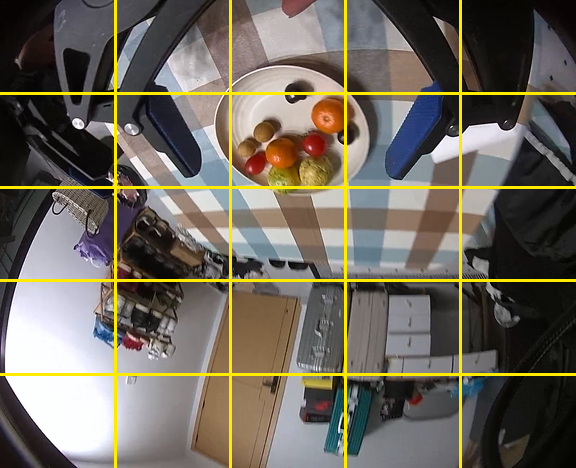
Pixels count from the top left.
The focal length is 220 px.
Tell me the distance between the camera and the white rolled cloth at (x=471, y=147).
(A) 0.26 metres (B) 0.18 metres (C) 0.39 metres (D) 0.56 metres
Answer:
(B) 0.18 metres
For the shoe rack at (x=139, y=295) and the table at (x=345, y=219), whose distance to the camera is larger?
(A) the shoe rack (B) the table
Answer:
(A) the shoe rack
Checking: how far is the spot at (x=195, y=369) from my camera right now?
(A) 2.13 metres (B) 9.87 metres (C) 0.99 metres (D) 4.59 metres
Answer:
(A) 2.13 metres
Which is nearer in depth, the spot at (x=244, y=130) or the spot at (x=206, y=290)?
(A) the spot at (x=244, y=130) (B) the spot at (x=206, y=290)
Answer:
(A) the spot at (x=244, y=130)
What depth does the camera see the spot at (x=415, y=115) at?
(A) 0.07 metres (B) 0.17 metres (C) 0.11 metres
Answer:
(A) 0.07 metres
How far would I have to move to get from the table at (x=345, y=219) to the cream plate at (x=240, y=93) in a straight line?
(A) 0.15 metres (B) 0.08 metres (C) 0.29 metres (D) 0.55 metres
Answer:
(C) 0.29 metres
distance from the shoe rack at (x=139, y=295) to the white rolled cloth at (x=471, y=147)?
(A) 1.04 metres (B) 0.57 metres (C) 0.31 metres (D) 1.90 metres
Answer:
(D) 1.90 metres
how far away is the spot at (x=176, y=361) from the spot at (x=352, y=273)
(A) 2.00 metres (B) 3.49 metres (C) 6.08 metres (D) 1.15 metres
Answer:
(A) 2.00 metres
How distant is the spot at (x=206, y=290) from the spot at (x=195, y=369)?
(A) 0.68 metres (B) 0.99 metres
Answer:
(B) 0.99 metres
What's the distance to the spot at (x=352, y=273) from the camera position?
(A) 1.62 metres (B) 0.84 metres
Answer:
(A) 1.62 metres
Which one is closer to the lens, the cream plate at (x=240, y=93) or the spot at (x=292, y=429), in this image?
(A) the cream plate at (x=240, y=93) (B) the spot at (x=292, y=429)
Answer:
(A) the cream plate at (x=240, y=93)
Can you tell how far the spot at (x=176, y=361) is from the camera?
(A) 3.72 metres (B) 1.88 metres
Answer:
(B) 1.88 metres
